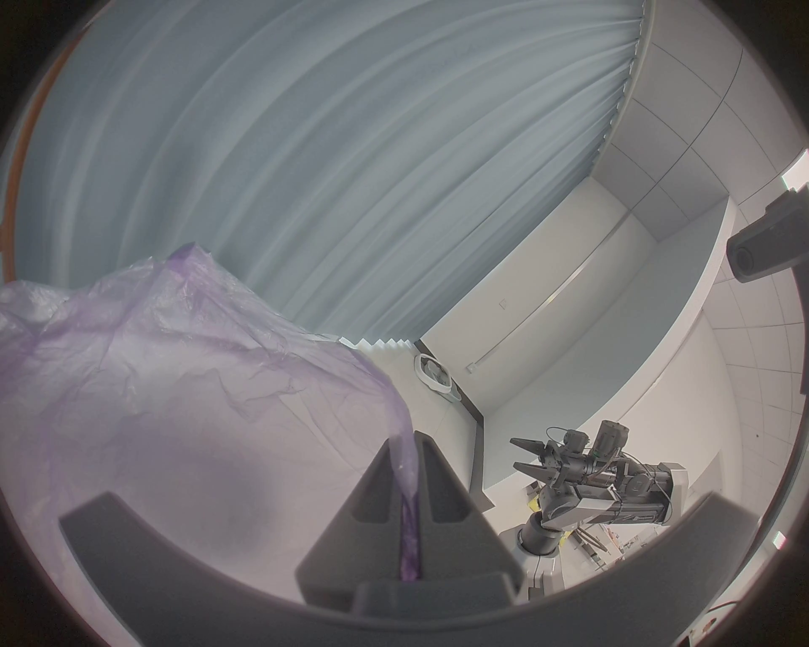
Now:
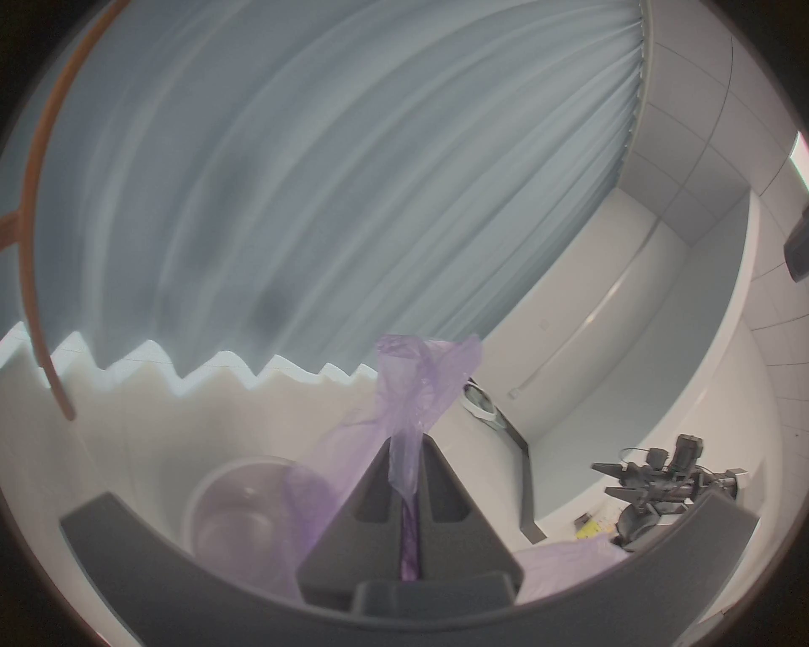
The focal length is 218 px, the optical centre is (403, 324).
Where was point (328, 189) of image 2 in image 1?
[271, 168]
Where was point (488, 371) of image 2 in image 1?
[446, 345]
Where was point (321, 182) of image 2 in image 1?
[264, 161]
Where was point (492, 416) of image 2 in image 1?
[448, 389]
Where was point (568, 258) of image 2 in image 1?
[533, 241]
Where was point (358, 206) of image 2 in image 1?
[299, 184]
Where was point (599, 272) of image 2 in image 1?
[562, 257]
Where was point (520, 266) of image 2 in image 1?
[479, 244]
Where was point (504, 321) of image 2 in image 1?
[465, 298]
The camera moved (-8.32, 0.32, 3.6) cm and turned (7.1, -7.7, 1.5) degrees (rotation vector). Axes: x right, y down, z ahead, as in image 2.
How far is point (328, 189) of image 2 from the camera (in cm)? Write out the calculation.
In image 1: (271, 168)
Lens distortion: too large to triangulate
Depth ≈ 40.6 cm
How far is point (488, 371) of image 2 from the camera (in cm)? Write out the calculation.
In image 1: (446, 345)
Lens distortion: small
With the camera's turn undone = (446, 345) rotated by (-7.1, 7.7, -1.5) degrees = (480, 372)
Disparity in x = 480 − 488 = -8 px, too small to triangulate
Depth ≈ 198.1 cm
